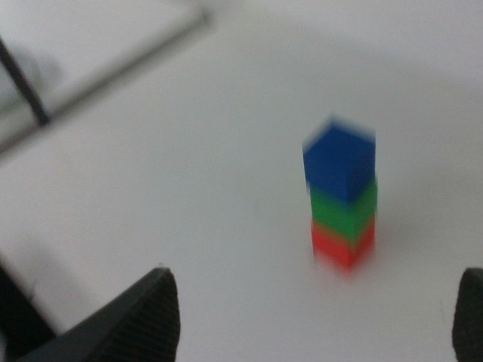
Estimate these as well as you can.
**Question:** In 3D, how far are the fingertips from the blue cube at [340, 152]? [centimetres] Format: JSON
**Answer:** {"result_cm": 29.4}

